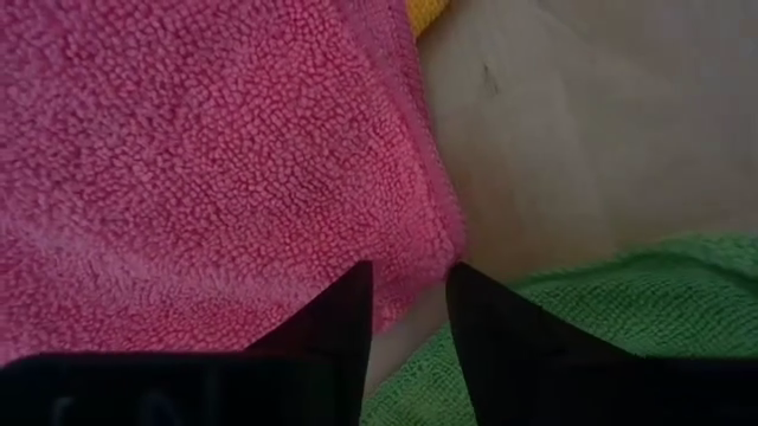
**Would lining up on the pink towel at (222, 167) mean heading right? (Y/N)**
N

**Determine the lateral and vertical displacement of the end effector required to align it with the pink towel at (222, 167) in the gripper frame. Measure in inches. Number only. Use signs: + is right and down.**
[-2.3, -1.2]

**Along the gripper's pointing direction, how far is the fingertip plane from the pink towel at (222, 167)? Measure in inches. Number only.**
0.7

